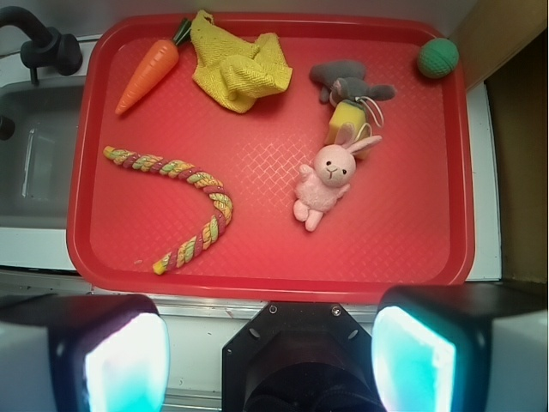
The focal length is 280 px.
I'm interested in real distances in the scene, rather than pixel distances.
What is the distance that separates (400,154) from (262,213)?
0.161 metres

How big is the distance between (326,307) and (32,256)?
1.120 feet

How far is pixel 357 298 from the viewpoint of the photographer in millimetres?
273

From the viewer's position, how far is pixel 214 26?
0.998 ft

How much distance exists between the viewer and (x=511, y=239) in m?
0.281

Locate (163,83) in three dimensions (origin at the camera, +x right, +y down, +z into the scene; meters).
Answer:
(-0.111, -0.145, 0.317)

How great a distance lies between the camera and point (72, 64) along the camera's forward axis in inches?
12.76

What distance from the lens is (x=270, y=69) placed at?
10.94 inches

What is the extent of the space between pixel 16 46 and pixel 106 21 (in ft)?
0.469

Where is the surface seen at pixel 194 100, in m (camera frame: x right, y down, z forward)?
(-0.074, -0.122, 0.313)

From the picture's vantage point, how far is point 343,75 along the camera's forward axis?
0.286 metres

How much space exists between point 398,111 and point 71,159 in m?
0.383

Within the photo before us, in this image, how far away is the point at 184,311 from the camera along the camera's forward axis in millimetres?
295

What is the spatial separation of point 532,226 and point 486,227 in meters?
0.045

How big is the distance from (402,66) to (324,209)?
19.5 centimetres

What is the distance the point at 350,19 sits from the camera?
12.00 inches

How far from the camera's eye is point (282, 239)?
0.294 meters

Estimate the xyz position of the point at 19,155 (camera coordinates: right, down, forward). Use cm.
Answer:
(-30.4, -6.8, 33.1)
